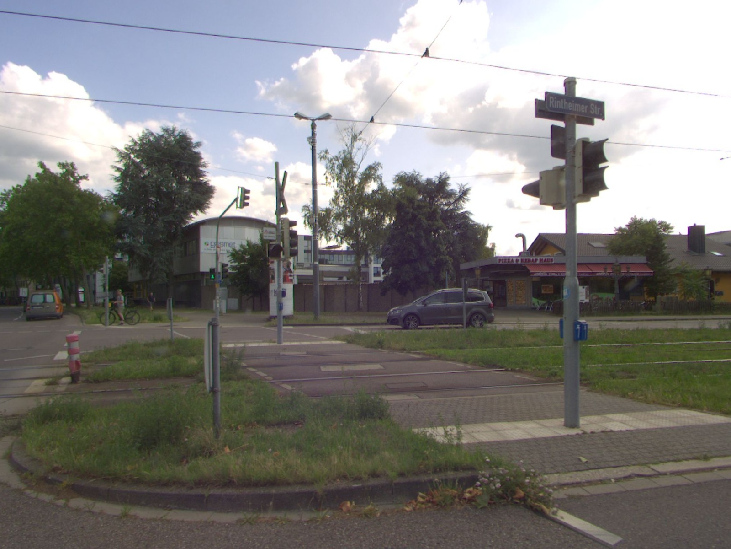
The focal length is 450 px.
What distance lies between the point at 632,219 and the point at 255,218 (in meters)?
37.0

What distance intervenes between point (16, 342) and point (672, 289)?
38.7m

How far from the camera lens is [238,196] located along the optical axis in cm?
1927

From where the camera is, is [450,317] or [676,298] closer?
[450,317]

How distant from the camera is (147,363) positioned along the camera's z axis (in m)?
9.81

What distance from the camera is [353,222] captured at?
1321 inches

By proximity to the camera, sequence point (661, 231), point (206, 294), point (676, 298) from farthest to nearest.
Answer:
point (206, 294)
point (661, 231)
point (676, 298)

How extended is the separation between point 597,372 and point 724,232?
60.1 meters

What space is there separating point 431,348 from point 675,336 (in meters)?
8.51

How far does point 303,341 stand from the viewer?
13.9m

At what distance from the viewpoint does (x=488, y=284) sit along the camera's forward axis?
3667 cm

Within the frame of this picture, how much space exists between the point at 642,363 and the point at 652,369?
61cm

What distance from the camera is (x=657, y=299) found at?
110 ft

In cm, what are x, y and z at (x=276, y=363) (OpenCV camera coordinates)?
(-195, 187, 991)

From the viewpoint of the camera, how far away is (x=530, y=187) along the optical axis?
5216mm

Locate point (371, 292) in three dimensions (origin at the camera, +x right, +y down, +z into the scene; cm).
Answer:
(51, 146, 3716)

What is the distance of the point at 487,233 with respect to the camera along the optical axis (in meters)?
69.9

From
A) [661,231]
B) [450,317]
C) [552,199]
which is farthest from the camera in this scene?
[661,231]

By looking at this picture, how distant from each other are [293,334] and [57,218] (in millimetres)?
34939

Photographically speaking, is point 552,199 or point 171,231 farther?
point 171,231

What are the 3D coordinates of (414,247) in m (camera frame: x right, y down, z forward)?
(3.26, -1.70, 29.78)

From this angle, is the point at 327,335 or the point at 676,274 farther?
the point at 676,274

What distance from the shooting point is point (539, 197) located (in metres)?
5.08
